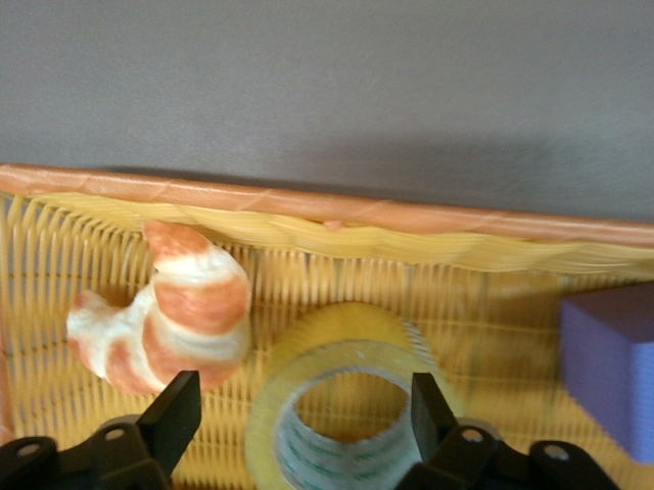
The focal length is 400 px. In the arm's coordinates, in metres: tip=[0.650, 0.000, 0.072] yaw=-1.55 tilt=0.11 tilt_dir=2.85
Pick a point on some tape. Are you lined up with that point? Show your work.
Tape: pixel (337, 342)
Spot straight below the gripper: (310, 369)
Error right in the picture ≈ 0.013 m
Error up in the picture ≈ 0.014 m
Picture right, in the arm's axes = (cos(yaw), sin(yaw)) = (cos(-1.55), sin(-1.55)) = (0.021, -1.000)
Picture up, in the arm's axes = (-sin(yaw), cos(yaw)) = (1.000, 0.021)
Move = error right × picture right + error up × picture up = 0.013 × (0.021, -1.000) + 0.014 × (1.000, 0.021) = (0.014, -0.013) m
Target = tip + move = (0.650, 0.000) + (0.014, -0.013) = (0.664, -0.013) m
Length of the move = √(0.014² + (-0.013)²) = 0.019 m
Lined up (within 0.02 m)? 0.019 < 0.02, so yes
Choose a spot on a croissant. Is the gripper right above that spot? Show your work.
Croissant: pixel (169, 317)
Spot straight below the gripper: (310, 369)
Error right in the picture ≈ -0.066 m
Error up in the picture ≈ 0.025 m
Picture right, in the arm's axes = (cos(yaw), sin(yaw)) = (cos(-1.55), sin(-1.55)) = (0.021, -1.000)
Picture up, in the arm's axes = (-sin(yaw), cos(yaw)) = (1.000, 0.021)
Move = error right × picture right + error up × picture up = -0.066 × (0.021, -1.000) + 0.025 × (1.000, 0.021) = (0.024, 0.067) m
Target = tip + move = (0.650, 0.000) + (0.024, 0.067) = (0.674, 0.067) m
Length of the move = √(0.024² + 0.067²) = 0.071 m
Lined up (within 0.02 m)? 0.071 ≥ 0.02, so no
